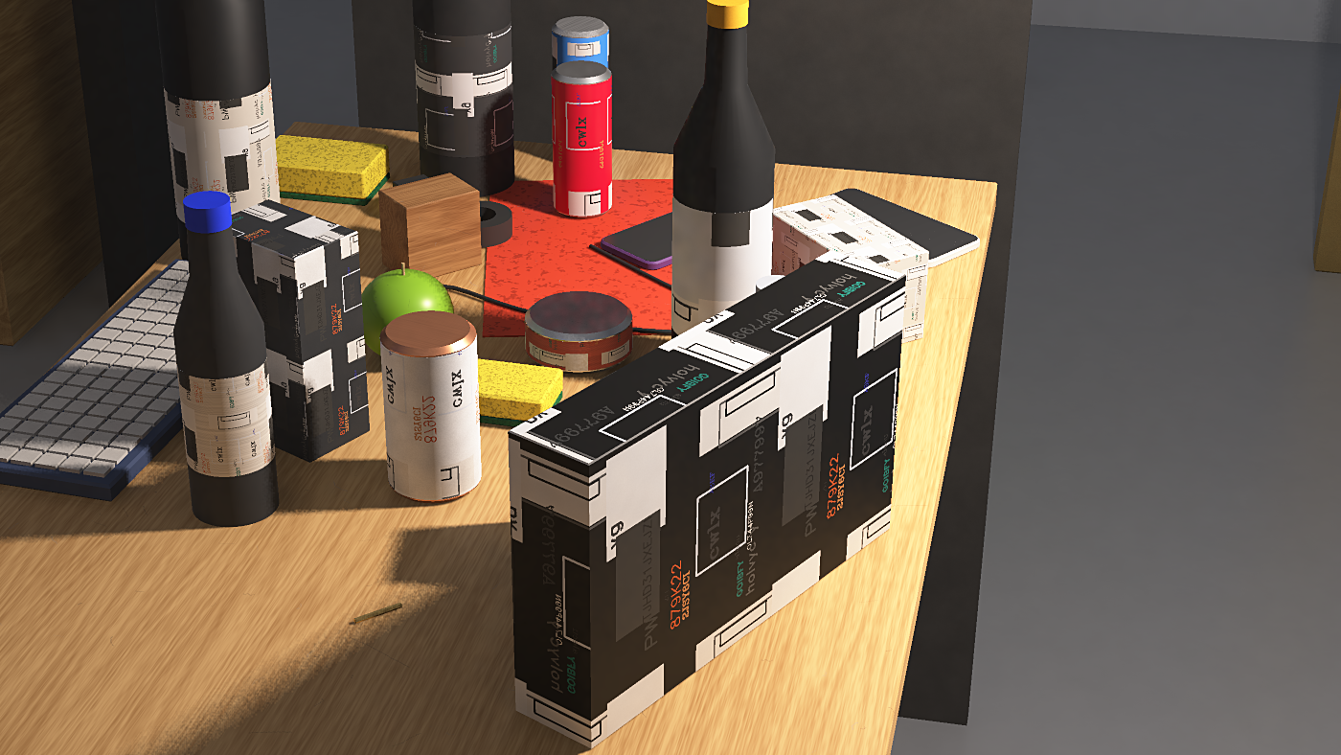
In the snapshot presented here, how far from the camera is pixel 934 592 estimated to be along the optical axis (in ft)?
8.32

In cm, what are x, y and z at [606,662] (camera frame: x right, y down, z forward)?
(-3.7, 16.6, 127.5)

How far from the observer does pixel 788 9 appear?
88.57 inches

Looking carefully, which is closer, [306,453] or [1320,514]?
[306,453]

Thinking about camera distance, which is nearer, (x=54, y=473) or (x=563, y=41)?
(x=54, y=473)

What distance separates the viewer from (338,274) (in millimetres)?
1549

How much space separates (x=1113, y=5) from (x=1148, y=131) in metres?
0.62

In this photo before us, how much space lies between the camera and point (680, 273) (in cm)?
165.8

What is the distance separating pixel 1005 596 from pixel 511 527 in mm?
1693

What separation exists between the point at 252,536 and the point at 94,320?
2.16 meters

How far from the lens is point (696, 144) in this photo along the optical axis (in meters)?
1.60

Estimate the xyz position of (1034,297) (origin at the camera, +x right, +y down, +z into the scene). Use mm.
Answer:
(606, -133, 3656)

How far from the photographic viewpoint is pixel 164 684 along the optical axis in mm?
1344

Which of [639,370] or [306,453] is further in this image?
[306,453]

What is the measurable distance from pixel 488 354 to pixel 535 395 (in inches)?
4.87

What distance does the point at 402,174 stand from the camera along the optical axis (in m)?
2.06

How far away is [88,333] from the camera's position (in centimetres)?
176.4
